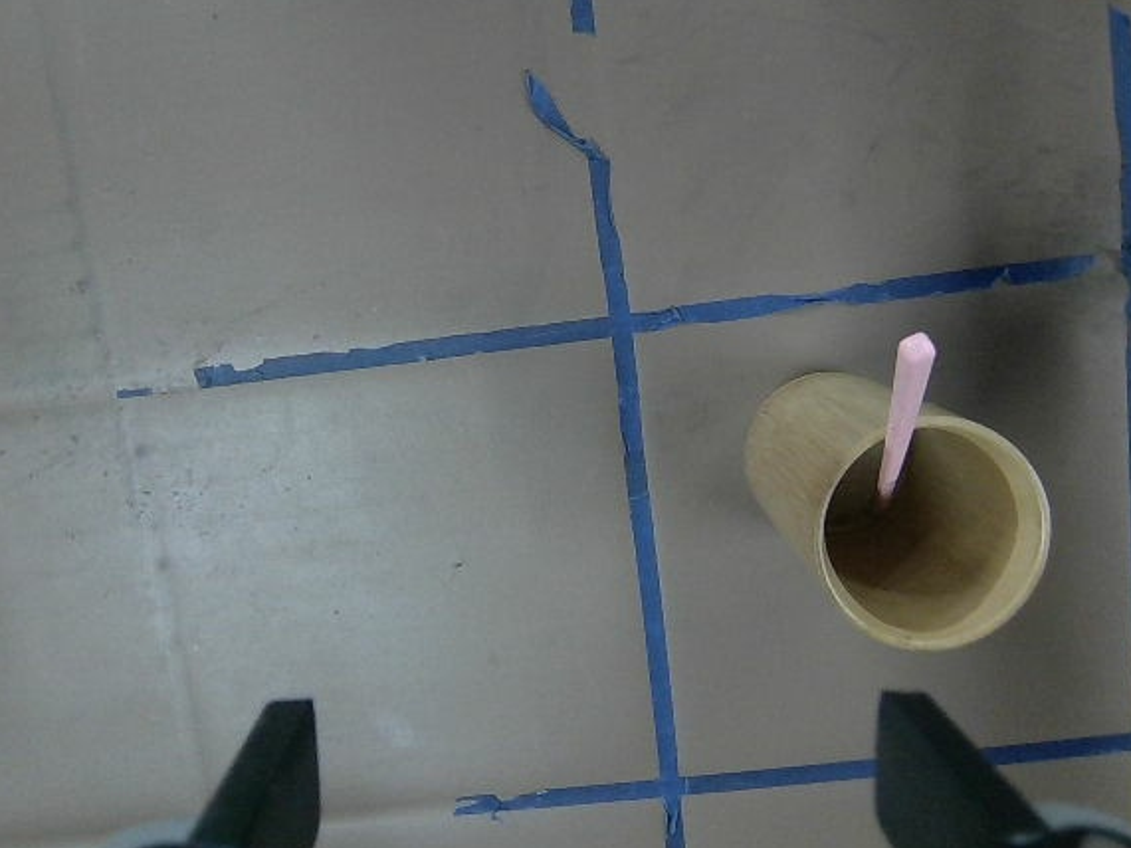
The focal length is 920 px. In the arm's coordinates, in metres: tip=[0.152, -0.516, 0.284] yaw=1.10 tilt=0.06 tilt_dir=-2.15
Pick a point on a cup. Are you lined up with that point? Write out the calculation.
Cup: at (929, 571)
Going straight down, the gripper lands at: (584, 453)
Error right in the picture ≈ 0.136 m
Error up in the picture ≈ -0.036 m
Picture right, in the arm's axes = (cos(yaw), sin(yaw)) = (cos(1.10), sin(1.10)) = (0.454, 0.891)
Picture up, in the arm's axes = (-sin(yaw), cos(yaw)) = (-0.891, 0.454)
Move = error right × picture right + error up × picture up = 0.136 × (0.454, 0.891) + (-0.036) × (-0.891, 0.454) = (0.094, 0.105) m
New position = tip + move = (0.152, -0.516) + (0.094, 0.105) = (0.246, -0.411) m
Distance to move = √(0.094² + 0.105²) = 0.141 m
Lined up (within 0.02 m)? 0.141 ≥ 0.02, so no
